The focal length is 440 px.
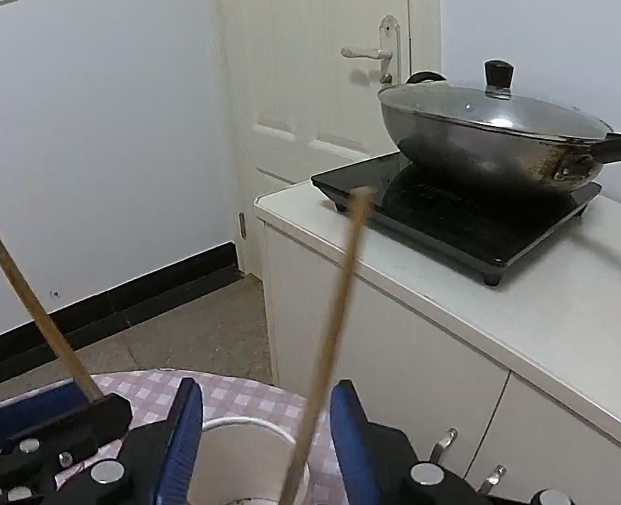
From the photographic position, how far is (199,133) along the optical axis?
160.3cm

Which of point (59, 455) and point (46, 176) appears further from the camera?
point (46, 176)

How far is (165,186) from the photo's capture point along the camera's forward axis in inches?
63.33

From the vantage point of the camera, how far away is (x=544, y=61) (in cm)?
63.6

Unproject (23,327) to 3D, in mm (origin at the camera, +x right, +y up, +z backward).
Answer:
(-1094, -276, -1402)

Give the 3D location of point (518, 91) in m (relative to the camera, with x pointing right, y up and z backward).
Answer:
(0.386, 0.297, -0.701)

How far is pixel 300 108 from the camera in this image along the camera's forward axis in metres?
1.238

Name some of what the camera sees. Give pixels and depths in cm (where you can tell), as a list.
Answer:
- thinner bamboo chopstick (329, 338)
- black induction hob (457, 218): 45.3 cm
- lidded steel wok (492, 140): 40.9 cm

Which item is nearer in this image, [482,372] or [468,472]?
[482,372]

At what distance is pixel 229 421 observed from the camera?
0.228 m

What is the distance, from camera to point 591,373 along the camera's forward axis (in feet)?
0.976

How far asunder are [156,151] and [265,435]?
1.487 m

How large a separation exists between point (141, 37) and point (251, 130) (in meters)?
0.526

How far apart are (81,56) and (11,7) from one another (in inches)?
12.52

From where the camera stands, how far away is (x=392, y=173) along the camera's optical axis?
56.6cm

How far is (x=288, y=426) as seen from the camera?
0.350m

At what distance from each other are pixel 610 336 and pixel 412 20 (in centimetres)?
74.0

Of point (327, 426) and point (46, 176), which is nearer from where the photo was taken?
point (327, 426)
